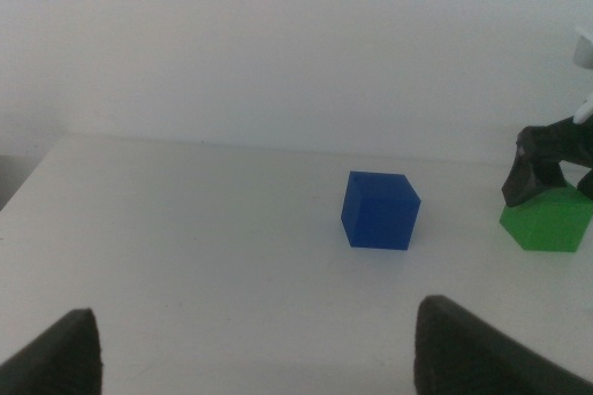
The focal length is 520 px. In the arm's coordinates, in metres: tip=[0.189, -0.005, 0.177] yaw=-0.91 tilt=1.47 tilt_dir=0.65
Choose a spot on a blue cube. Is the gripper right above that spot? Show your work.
Blue cube: at (381, 199)
Spot straight below the gripper: below the image
Gap right in the image: about 0.120 m
Gap up in the image: about 0.296 m
Image right, in the arm's axes = (cos(yaw), sin(yaw)) = (cos(-0.91), sin(-0.91)) = (0.614, -0.790)
Image up, in the arm's axes = (-sin(yaw), cos(yaw)) = (0.790, 0.614)
Move = gap right * image right + gap up * image up = 0.120 * (0.614, -0.790) + 0.296 * (0.790, 0.614) = (0.308, 0.087) m
New position = tip + move = (0.189, -0.005) + (0.308, 0.087) = (0.497, 0.082) m
Length of the move = sqrt(0.308^2 + 0.087^2) = 0.320 m
Lined up (within 0.02 m)? 0.320 >= 0.02, so no
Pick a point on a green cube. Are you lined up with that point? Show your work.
Green cube: at (546, 223)
Spot straight below the gripper: below the image
Gap right in the image: about 0.273 m
Gap up in the image: about 0.305 m
Image right, in the arm's axes = (cos(yaw), sin(yaw)) = (cos(-0.91), sin(-0.91)) = (0.614, -0.790)
Image up, in the arm's axes = (-sin(yaw), cos(yaw)) = (0.790, 0.614)
Move = gap right * image right + gap up * image up = 0.273 * (0.614, -0.790) + 0.305 * (0.790, 0.614) = (0.409, -0.028) m
New position = tip + move = (0.189, -0.005) + (0.409, -0.028) = (0.598, -0.033) m
Length of the move = sqrt(0.409^2 + (-0.028)^2) = 0.410 m
Lined up (within 0.02 m)? 0.410 >= 0.02, so no
